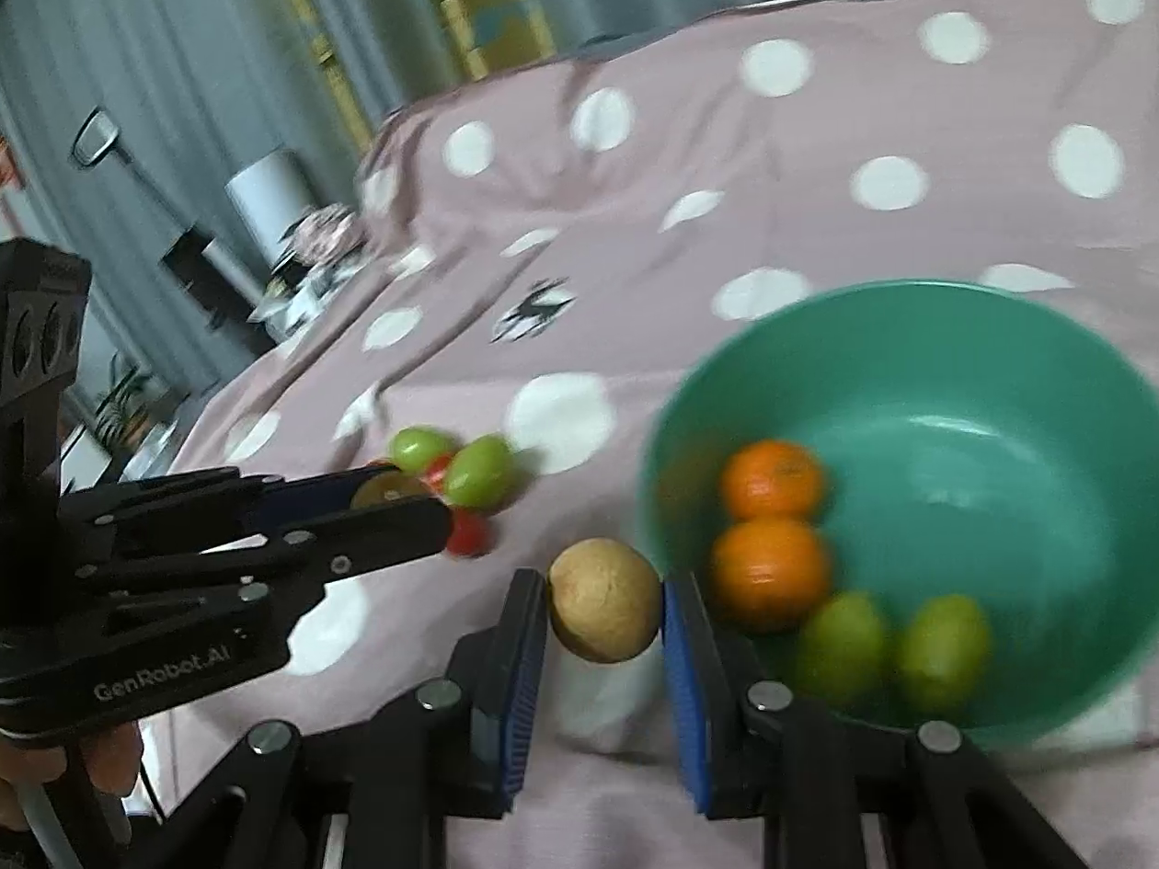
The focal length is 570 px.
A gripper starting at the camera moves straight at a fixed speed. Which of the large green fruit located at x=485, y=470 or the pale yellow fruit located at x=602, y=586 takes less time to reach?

the pale yellow fruit

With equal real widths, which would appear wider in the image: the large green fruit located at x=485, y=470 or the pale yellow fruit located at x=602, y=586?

the pale yellow fruit

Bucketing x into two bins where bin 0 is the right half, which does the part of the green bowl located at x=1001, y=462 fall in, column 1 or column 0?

column 0

